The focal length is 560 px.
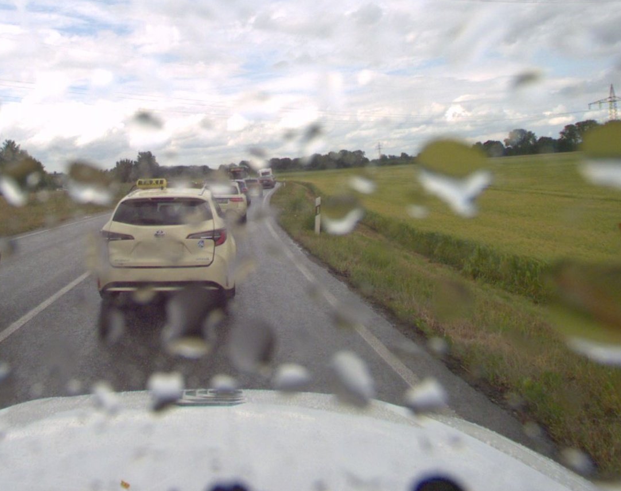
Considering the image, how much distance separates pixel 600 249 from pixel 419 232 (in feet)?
16.3

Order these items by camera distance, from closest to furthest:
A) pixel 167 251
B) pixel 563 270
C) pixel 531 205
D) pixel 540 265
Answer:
pixel 167 251 < pixel 563 270 < pixel 540 265 < pixel 531 205

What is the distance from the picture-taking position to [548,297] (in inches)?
444

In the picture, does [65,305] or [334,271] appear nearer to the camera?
[65,305]

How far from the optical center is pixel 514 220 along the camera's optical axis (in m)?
21.9

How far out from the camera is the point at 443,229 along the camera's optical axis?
18.4 meters

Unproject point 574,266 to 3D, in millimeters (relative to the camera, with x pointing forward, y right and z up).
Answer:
(11166, 4418, -279)

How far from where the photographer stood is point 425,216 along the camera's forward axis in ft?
78.0

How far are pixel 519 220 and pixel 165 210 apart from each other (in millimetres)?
17547

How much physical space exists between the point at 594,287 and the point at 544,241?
5991 millimetres

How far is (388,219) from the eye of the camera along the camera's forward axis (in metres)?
22.9

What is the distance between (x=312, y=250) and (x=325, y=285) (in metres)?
3.62

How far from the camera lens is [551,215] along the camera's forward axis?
23070 mm

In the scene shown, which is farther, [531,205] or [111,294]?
[531,205]

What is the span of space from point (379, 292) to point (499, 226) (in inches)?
540

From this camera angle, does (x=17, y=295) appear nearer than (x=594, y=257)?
Yes

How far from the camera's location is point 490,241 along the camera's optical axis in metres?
15.4

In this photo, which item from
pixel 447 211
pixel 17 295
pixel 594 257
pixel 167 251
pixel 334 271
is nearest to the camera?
pixel 167 251

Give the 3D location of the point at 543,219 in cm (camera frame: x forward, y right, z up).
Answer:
(2199, 784, 105)

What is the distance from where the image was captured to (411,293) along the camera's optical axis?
24.1 feet

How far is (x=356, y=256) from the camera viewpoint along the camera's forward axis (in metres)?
10.9

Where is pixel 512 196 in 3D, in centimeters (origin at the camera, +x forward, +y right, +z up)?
(3697, 1156, 313)

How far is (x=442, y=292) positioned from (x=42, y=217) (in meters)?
20.3
